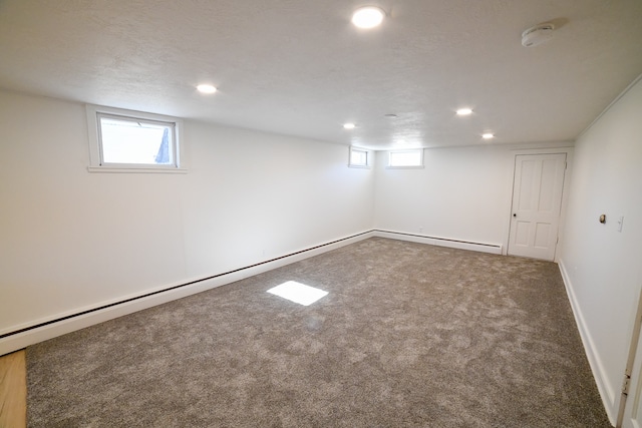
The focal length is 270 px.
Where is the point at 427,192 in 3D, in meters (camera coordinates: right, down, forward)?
(2.54, -0.50, 6.52)

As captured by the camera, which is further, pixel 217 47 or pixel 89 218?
pixel 89 218

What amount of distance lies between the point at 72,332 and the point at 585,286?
523cm

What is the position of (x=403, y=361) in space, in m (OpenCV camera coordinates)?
(0.70, 1.25, 2.32)

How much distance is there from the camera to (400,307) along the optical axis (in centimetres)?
329

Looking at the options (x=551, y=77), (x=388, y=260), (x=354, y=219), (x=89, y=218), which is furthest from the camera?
(x=354, y=219)

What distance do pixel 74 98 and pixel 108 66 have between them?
47.9 inches

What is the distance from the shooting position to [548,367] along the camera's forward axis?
2.25 meters

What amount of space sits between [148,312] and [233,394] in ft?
5.97

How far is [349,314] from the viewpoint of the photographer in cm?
311

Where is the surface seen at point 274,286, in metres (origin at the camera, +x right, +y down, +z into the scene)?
(-0.67, 1.03, 3.92)

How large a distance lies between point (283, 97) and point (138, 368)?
2569mm

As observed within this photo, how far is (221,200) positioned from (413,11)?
342 centimetres

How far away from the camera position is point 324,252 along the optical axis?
18.7 feet

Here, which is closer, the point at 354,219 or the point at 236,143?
the point at 236,143

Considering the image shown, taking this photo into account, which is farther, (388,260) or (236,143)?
(388,260)

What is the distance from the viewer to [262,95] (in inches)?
94.0

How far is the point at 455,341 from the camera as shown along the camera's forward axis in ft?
8.55

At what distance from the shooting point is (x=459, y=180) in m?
6.06

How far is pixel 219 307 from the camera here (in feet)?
10.8

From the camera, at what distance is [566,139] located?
15.7ft

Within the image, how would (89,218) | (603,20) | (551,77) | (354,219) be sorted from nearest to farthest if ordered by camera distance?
(603,20)
(551,77)
(89,218)
(354,219)

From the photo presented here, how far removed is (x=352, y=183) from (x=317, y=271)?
9.09 feet
